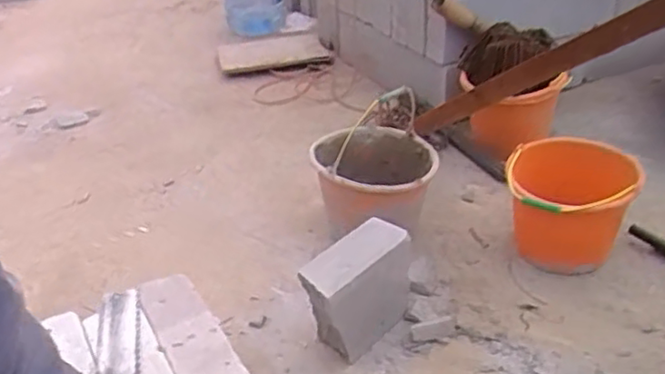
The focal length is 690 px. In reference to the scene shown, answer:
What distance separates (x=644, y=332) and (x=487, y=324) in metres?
0.313

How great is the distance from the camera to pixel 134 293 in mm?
1250

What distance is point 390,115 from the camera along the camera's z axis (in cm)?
220.6

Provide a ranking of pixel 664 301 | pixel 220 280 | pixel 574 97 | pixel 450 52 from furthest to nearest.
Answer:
pixel 574 97 → pixel 450 52 → pixel 220 280 → pixel 664 301

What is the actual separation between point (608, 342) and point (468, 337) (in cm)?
27.5

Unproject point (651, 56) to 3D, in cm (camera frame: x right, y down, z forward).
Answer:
(114.9, -46.9, 246.8)

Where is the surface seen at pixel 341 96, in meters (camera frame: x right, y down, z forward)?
(0.033, -0.343, 2.601)

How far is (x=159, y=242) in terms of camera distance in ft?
5.918

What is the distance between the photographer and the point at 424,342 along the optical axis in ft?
4.604

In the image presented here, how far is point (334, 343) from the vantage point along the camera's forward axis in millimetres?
1320

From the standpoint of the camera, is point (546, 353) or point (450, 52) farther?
point (450, 52)

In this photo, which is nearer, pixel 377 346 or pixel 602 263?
pixel 377 346

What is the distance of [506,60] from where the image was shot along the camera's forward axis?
199.0 cm

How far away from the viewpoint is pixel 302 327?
146.5 cm

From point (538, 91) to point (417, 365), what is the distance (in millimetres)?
858

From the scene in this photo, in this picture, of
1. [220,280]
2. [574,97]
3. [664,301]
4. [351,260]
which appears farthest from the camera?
[574,97]

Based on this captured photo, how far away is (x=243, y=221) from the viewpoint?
186.7 cm

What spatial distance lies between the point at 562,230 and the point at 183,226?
971mm

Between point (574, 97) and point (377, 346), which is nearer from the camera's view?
point (377, 346)

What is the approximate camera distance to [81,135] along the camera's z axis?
2.398 metres

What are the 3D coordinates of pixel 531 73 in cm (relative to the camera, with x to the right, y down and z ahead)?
(40.5, -23.2, 139.3)

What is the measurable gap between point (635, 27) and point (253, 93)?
1.764 meters

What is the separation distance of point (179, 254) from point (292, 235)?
0.292 m
